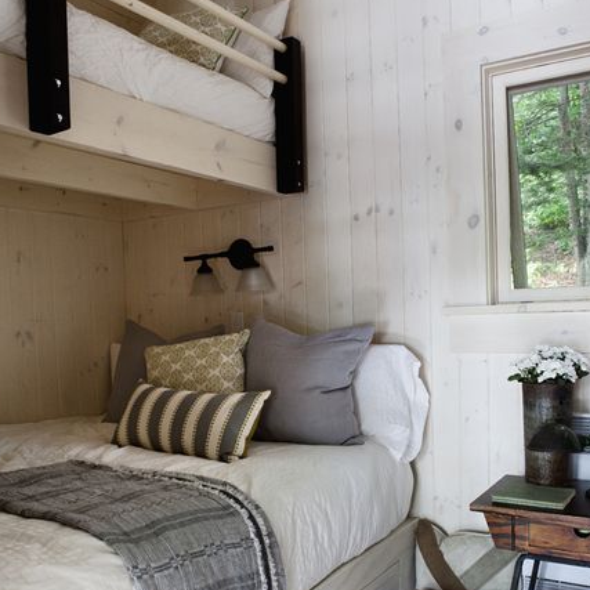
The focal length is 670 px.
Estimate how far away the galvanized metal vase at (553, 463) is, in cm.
200.4
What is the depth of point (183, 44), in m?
2.435
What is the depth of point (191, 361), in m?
2.365
